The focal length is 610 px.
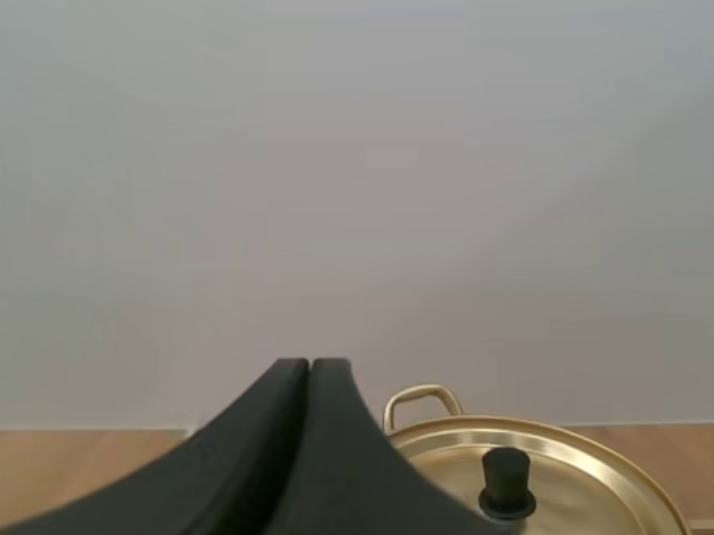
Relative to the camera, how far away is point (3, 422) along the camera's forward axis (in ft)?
1.73

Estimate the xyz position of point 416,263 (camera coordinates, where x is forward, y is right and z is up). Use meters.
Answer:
(0.473, 0.046, 0.003)

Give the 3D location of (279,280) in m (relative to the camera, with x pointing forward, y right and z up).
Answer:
(0.481, -0.061, -0.010)

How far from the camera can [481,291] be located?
0.48m

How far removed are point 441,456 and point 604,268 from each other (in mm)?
216

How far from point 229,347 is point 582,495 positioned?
0.29 m

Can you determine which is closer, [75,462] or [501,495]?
[501,495]

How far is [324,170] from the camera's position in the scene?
0.45 m

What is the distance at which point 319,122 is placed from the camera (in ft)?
1.45

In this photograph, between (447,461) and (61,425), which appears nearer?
(447,461)

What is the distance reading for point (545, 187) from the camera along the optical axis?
452mm

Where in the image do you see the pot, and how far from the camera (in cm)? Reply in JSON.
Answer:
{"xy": [584, 524], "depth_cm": 28.9}

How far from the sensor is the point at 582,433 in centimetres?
50.0

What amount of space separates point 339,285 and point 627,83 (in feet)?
0.86

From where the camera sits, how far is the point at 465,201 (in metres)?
0.46

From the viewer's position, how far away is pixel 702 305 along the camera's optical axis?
476 millimetres

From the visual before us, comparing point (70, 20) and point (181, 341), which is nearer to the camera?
point (70, 20)

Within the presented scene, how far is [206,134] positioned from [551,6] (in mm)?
265
